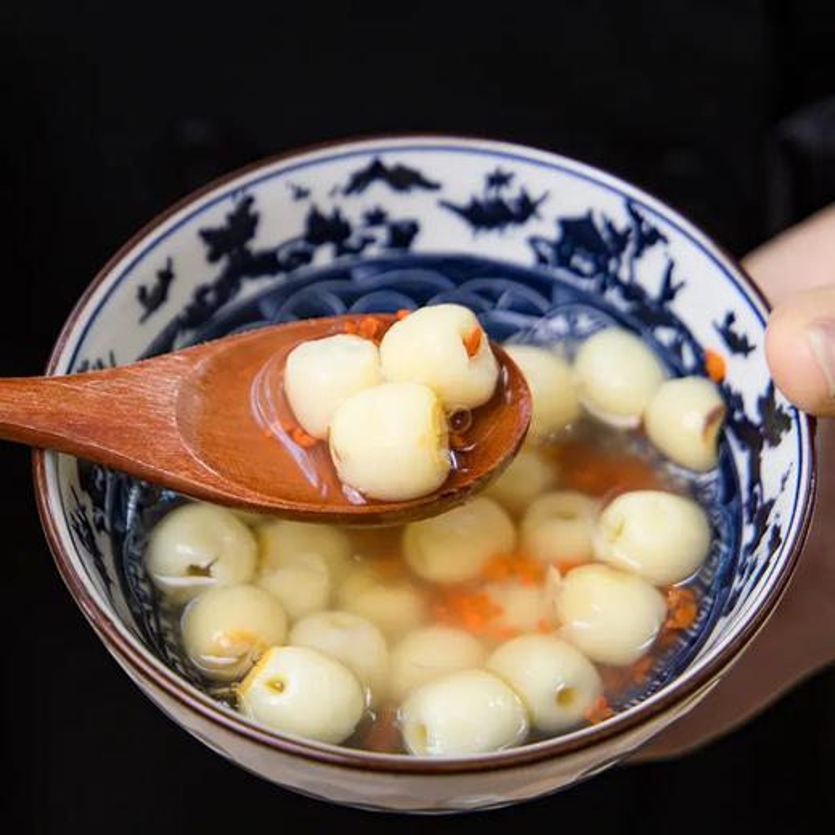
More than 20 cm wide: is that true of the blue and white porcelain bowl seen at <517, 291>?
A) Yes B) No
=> B) No
